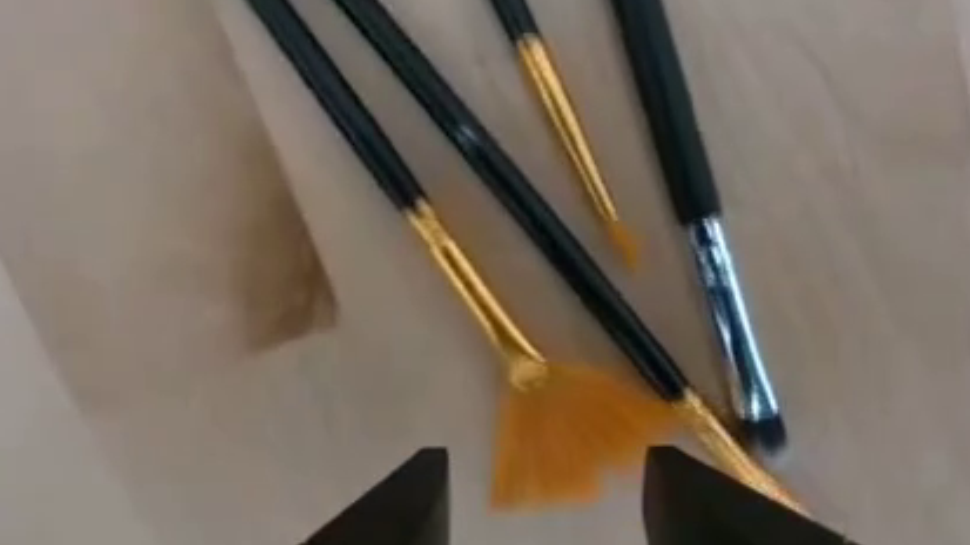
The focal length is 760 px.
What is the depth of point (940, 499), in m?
0.12
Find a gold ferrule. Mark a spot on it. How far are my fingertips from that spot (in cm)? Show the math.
Where the fingertips would meet: pixel (544, 477), depth ≈ 10.9 cm
Gold ferrule: pixel (539, 62), depth ≈ 10.4 cm
Forward = object depth − fingertip depth = 10.4 − 10.9 = -0.5 cm
Right of the fingertips ≈ -0.1 cm
Down from the fingertips ≈ -5.8 cm
Straight-line distance = √(forward² + right² + down²) = √((-0.5)² + (-0.1)² + (-5.8)²) = 5.8 cm
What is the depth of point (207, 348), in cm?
12.0
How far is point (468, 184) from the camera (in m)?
0.11
